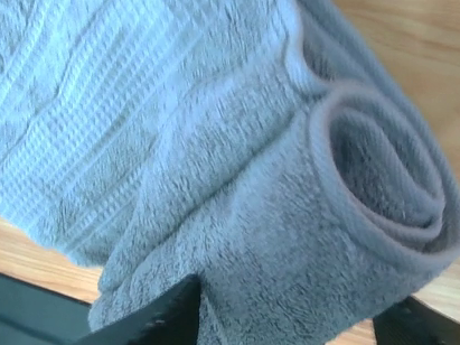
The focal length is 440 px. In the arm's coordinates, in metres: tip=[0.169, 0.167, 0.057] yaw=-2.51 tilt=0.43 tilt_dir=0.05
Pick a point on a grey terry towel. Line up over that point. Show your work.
Grey terry towel: at (171, 119)
Where the gripper would land: (286, 285)
Gap right in the image: about -0.046 m
Gap up in the image: about 0.047 m
Image right, in the arm's axes = (cos(yaw), sin(yaw)) = (cos(-2.51), sin(-2.51)) = (-0.807, -0.590)
Image up, in the arm's axes = (-sin(yaw), cos(yaw)) = (0.590, -0.807)
Move = gap right * image right + gap up * image up = -0.046 * (-0.807, -0.590) + 0.047 * (0.590, -0.807) = (0.065, -0.011) m
Target = tip + move = (0.169, 0.167) + (0.065, -0.011) = (0.234, 0.156) m
Length of the move = sqrt(0.065^2 + (-0.011)^2) = 0.066 m
Already lined up (within 0.02 m)? 0.066 >= 0.02, so no
